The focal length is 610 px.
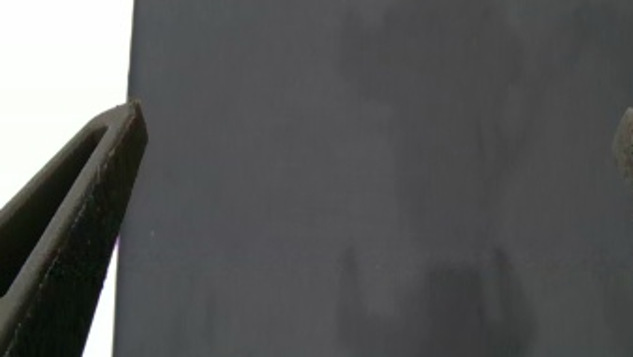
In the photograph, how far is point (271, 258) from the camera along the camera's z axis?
465 millimetres

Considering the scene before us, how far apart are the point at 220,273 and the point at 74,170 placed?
0.381 m

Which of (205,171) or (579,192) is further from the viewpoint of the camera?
(205,171)

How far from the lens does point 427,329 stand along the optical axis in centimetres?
43.6

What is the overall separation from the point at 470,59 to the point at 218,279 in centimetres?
25.2

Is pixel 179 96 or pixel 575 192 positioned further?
pixel 179 96

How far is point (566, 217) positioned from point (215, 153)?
0.265 m

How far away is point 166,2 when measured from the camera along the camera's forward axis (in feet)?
1.657

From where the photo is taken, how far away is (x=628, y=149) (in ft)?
0.391

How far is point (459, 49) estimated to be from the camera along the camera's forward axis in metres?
0.449

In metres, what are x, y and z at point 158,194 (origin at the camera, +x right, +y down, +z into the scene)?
(-0.125, 0.012, 0.490)

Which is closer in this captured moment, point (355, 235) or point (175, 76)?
point (355, 235)

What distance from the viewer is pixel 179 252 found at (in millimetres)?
481

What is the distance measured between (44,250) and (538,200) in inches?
15.54

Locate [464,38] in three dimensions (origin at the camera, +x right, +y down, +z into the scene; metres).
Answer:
(0.111, -0.105, 0.449)

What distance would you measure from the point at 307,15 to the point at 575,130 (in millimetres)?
220

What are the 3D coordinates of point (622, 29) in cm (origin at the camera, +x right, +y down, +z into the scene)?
(22.0, -10.7, 42.5)

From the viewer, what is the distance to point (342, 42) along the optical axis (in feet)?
1.540

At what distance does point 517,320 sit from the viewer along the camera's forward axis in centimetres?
42.4

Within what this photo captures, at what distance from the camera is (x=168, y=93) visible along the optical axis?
0.496 m

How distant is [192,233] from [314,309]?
11.2 centimetres
